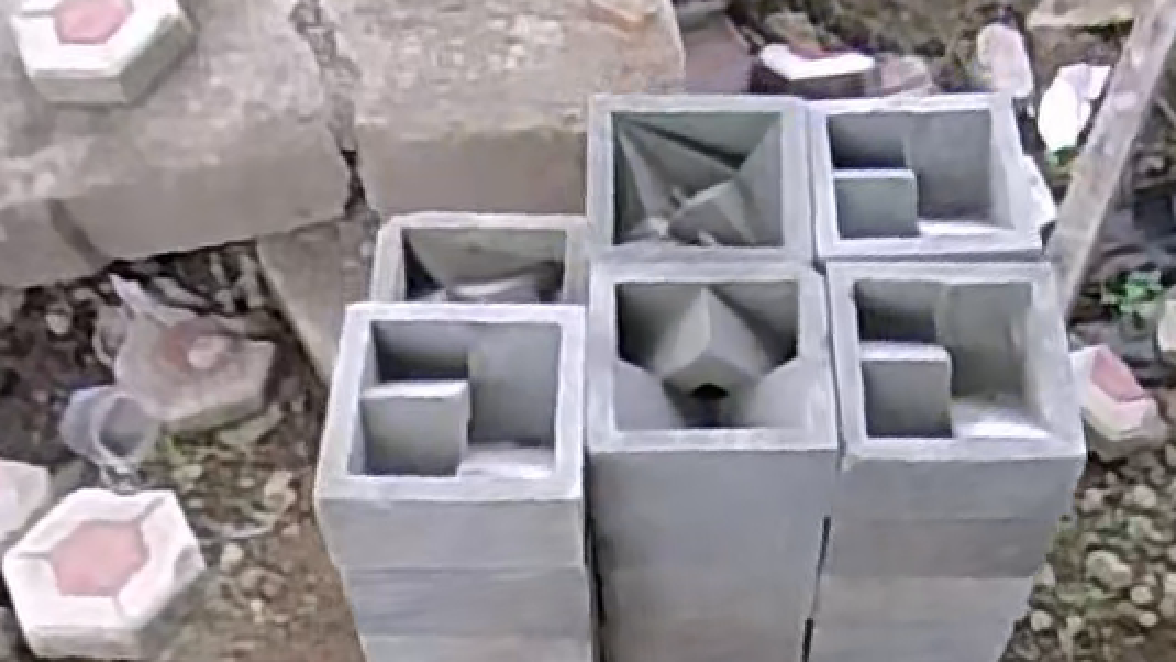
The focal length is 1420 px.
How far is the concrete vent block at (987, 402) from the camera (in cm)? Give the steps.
Edges: (957, 263), (957, 518)
Physical size ≈ 22.1 cm
Size in pixels = 518 - 263 = 255 px
Distance from the camera = focal length · physical size / size in pixels = 1420 · 22.1 / 255 = 123.1 cm
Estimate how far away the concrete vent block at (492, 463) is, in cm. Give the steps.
Edges: (317, 456), (584, 456)
Physical size ≈ 21.7 cm
Size in pixels = 584 - 317 = 267 px
Distance from the camera = focal length · physical size / size in pixels = 1420 · 21.7 / 267 = 115.4 cm
